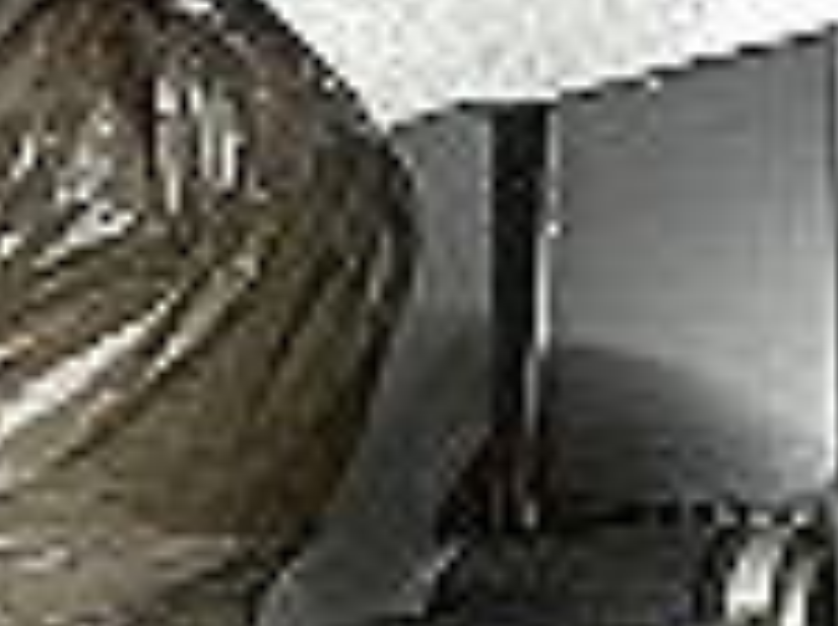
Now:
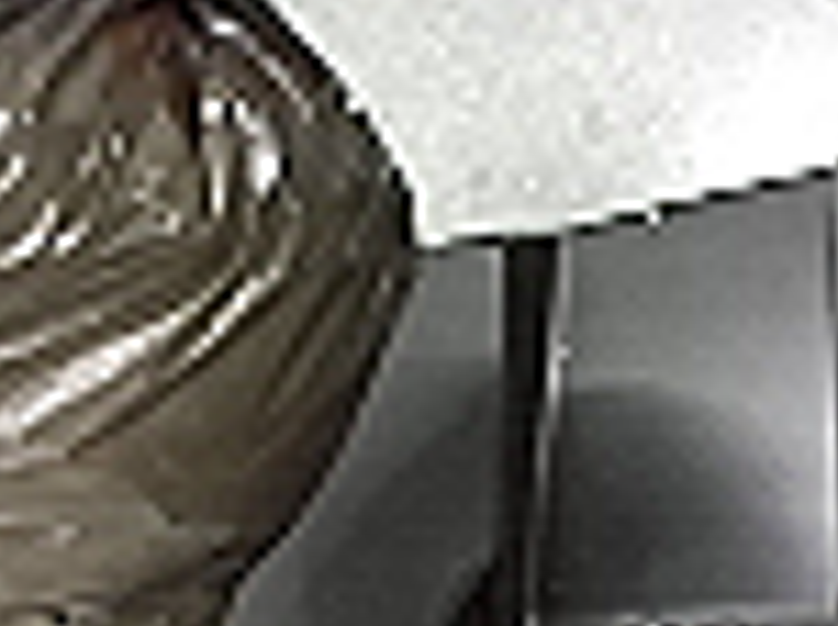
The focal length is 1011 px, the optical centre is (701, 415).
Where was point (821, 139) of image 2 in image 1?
out of view
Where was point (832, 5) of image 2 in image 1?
out of view
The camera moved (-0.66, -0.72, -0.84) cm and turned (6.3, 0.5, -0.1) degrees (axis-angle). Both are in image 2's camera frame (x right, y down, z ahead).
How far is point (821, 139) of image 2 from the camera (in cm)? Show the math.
Same point in image 1: out of view, so can't triangulate
Estimated depth ~ 77.4 cm
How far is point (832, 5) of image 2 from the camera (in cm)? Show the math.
Same point in image 1: out of view, so can't triangulate
Estimated depth ~ 78.0 cm
